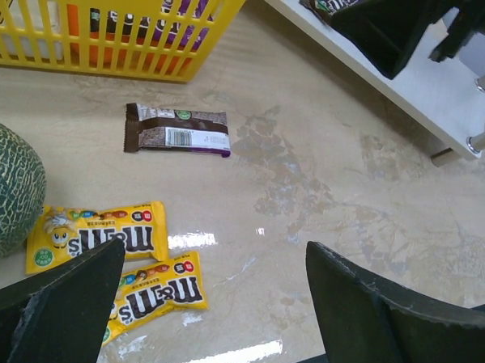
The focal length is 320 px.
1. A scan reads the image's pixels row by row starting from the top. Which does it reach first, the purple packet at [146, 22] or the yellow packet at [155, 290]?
The purple packet
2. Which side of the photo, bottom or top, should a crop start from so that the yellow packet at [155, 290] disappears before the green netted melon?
Bottom
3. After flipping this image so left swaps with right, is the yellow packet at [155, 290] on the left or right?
Right
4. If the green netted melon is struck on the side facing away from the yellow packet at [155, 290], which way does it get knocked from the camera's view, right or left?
Right
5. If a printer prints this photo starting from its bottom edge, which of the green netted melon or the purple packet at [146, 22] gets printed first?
The green netted melon
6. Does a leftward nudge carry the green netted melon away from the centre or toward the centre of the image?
Away from the centre
